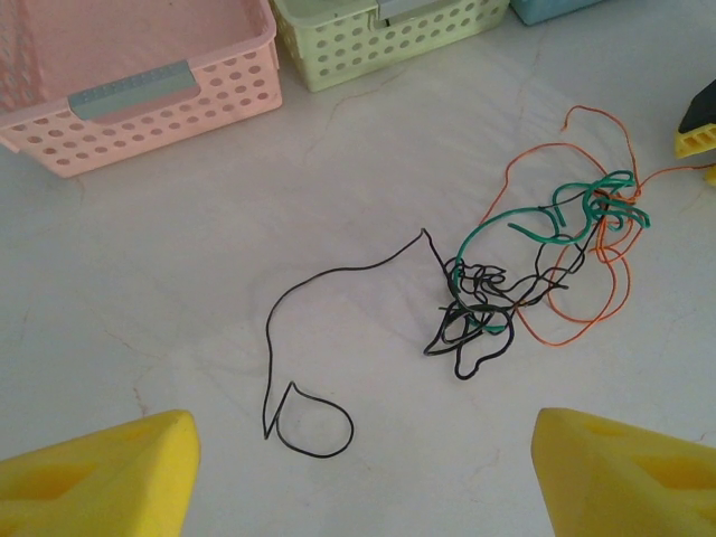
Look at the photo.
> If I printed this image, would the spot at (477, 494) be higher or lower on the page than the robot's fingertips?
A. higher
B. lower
B
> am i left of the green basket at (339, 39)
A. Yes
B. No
B
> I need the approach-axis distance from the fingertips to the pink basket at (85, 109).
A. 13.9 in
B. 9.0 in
B
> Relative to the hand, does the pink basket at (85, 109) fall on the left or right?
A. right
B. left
B
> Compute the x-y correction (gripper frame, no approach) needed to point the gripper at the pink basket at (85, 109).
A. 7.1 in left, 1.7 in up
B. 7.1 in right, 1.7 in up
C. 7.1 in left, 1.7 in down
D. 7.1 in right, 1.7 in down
A
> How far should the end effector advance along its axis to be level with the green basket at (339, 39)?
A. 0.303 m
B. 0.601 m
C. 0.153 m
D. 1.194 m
A
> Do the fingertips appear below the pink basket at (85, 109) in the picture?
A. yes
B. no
A
